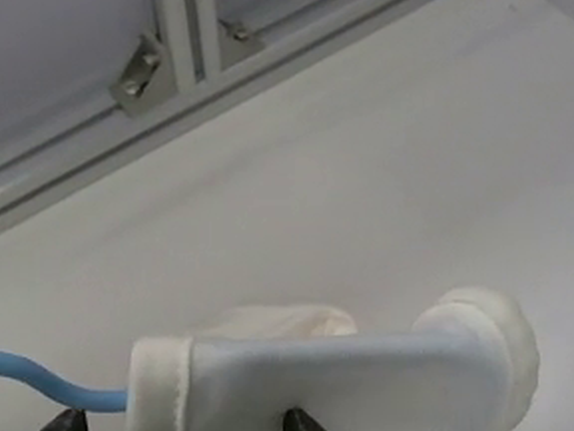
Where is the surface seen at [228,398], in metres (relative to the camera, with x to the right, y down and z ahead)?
(-0.011, 0.036, 0.149)

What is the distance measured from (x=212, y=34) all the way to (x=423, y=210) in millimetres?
196

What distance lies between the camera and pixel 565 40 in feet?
2.239

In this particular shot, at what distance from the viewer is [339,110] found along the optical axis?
2.096 feet

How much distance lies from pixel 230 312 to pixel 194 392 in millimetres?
386

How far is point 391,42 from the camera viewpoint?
68.3cm

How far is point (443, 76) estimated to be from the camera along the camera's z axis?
659mm

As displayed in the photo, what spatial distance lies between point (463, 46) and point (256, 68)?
17.6cm

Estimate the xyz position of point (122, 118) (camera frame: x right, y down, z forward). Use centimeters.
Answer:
(-12.3, -7.1, 58.6)

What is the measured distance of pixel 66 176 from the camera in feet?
1.896

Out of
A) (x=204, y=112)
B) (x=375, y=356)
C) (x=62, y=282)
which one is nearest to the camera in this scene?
(x=375, y=356)

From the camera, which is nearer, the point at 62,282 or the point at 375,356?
the point at 375,356

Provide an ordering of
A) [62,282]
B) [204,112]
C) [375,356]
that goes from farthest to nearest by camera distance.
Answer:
[204,112] > [62,282] > [375,356]

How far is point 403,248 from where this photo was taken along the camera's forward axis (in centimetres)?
56.4

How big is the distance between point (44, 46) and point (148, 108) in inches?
5.41

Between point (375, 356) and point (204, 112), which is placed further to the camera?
point (204, 112)

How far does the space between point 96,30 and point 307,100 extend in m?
0.195

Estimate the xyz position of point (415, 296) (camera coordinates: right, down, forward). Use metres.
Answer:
(0.086, 0.056, 0.541)

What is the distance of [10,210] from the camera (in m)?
0.564

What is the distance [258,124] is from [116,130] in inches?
4.51

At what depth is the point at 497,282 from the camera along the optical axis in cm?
54.7

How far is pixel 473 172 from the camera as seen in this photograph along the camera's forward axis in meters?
0.603
